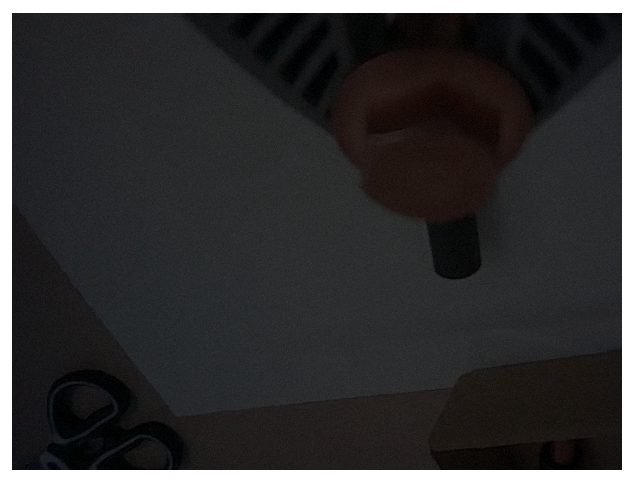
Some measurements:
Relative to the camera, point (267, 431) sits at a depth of 9.7 inches.
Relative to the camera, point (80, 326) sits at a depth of 9.7 inches.
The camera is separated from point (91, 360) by 9.7 inches.
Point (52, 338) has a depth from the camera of 9.7 inches.
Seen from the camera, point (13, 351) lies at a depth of 9.5 inches.
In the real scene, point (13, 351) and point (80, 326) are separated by 1.5 inches, point to point.
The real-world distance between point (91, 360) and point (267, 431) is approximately 4.2 inches.
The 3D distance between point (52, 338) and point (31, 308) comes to 0.8 inches.
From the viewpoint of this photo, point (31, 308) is 9.7 inches away.
